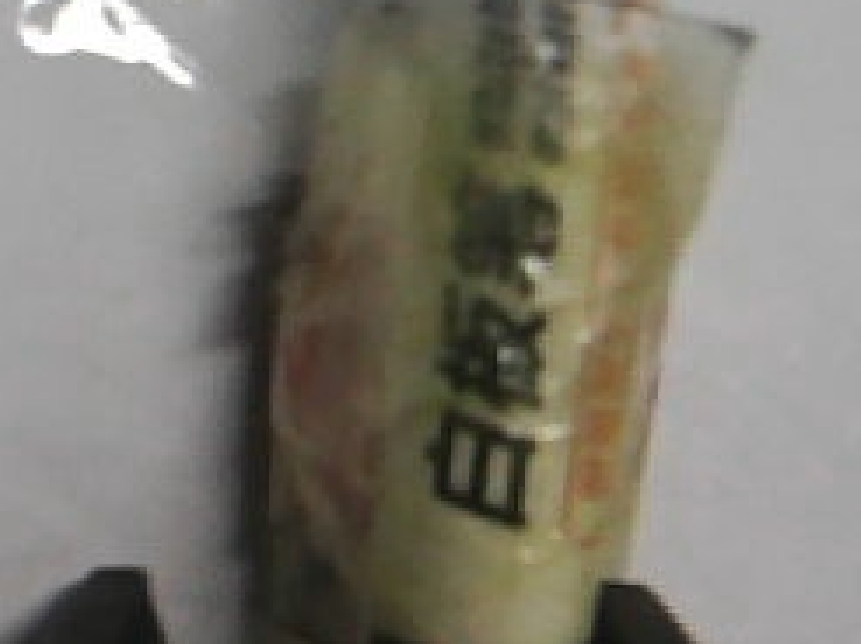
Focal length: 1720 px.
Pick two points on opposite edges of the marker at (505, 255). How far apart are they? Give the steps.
Real size ≈ 2.3 cm
Edge pixels: (300, 215), (668, 288)
Size in the image = √((668 - 300)² + (288 - 215)²) = 375 px
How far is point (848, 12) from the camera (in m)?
0.127
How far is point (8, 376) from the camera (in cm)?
11.3
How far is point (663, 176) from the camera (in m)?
0.095
